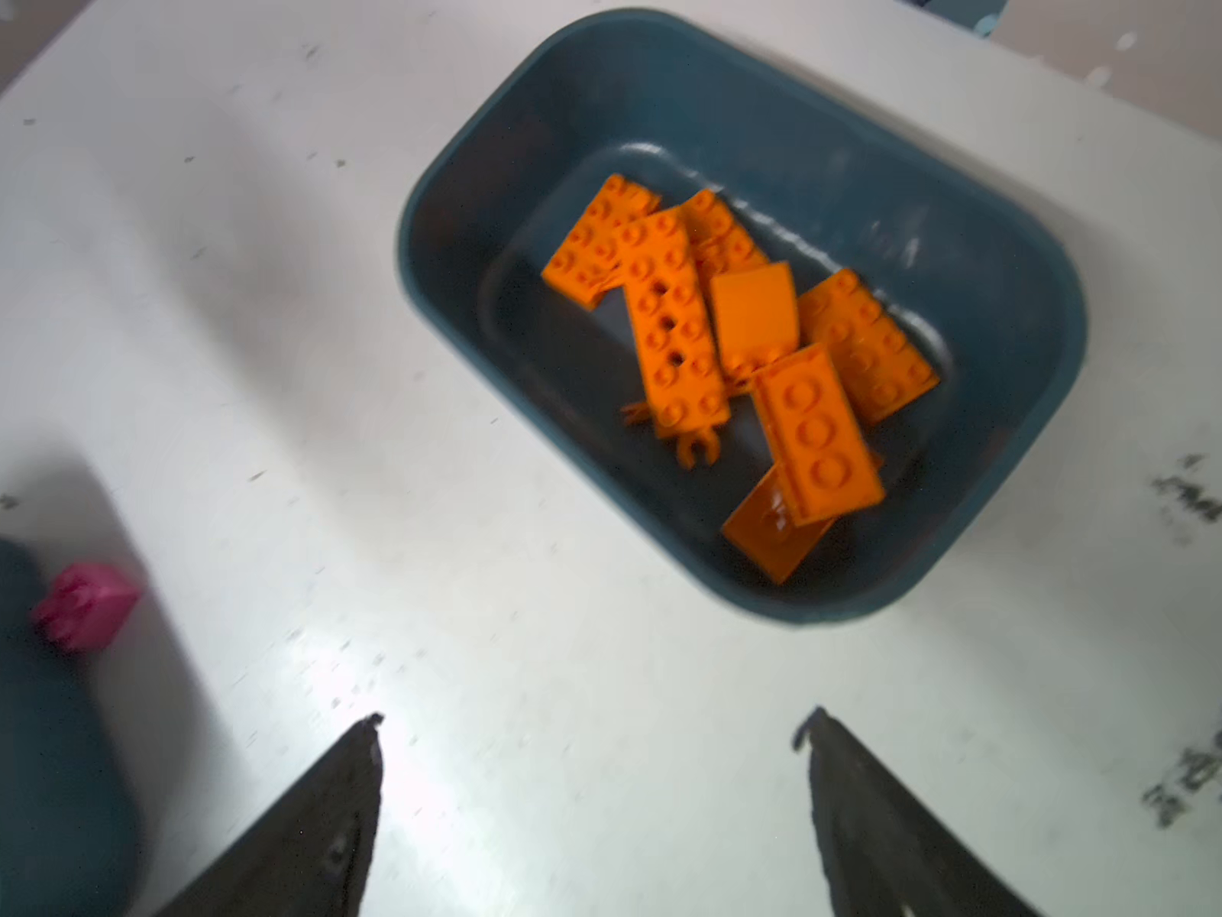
On the image's horizontal axis, does the orange brick at <821, 453> fall left or right of the small orange lego at <581, 269>?
Right.

In screen terms, is the small orange lego at <581, 269> up or down from the orange brick at <821, 453>?
Up.

